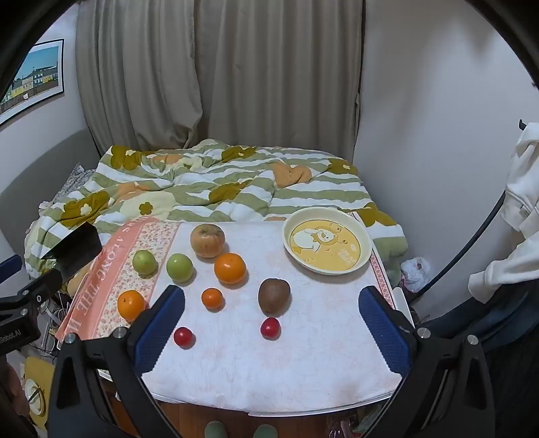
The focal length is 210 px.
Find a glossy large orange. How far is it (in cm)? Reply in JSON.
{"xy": [230, 268], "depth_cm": 35.4}
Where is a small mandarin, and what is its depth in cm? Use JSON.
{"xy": [212, 298], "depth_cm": 32.2}
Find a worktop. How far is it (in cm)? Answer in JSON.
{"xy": [303, 381], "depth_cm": 24.6}
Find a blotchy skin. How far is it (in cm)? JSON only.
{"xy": [207, 240], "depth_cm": 38.4}
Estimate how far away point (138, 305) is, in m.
0.29
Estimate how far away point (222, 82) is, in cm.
111.1
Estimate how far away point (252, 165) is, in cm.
114.9
